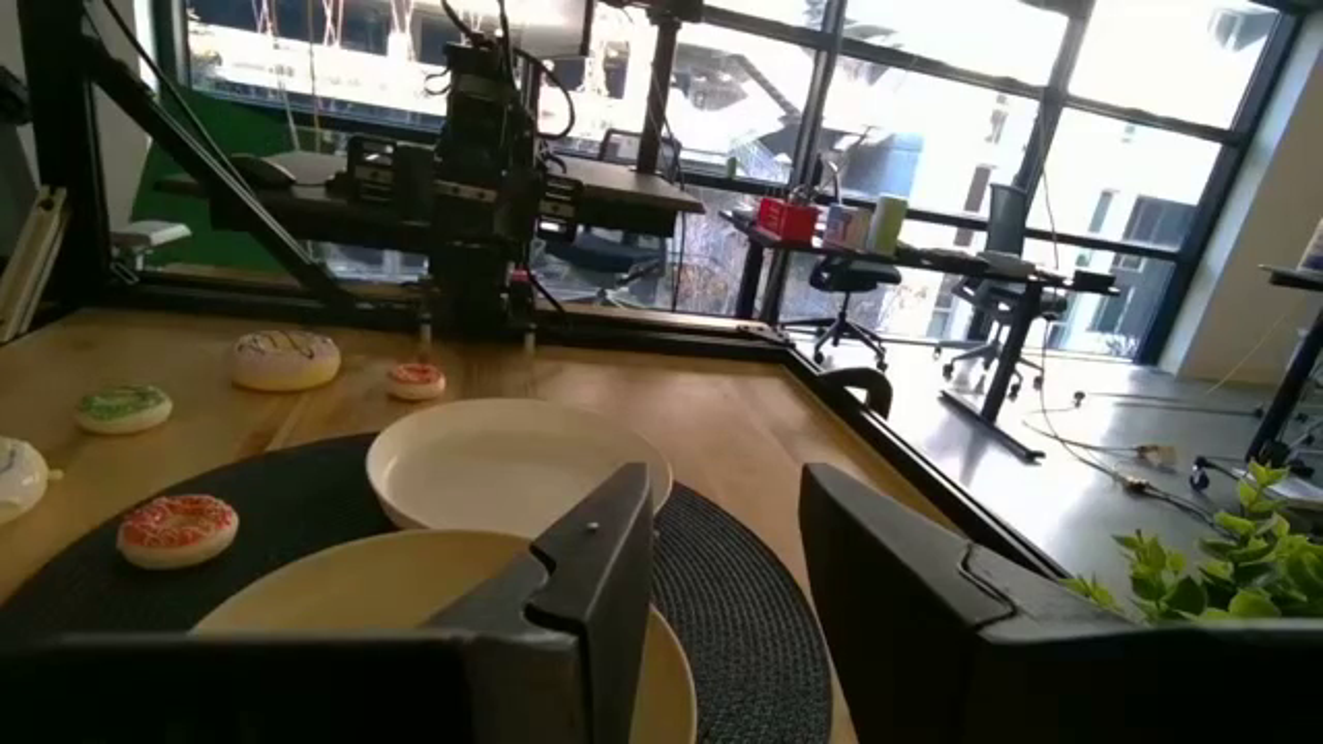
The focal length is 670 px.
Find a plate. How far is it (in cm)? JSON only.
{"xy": [484, 466], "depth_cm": 47.0}
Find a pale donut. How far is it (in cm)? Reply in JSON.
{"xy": [282, 360], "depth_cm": 54.7}
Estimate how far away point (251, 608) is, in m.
0.28
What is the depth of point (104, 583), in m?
0.31
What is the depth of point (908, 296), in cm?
421.6
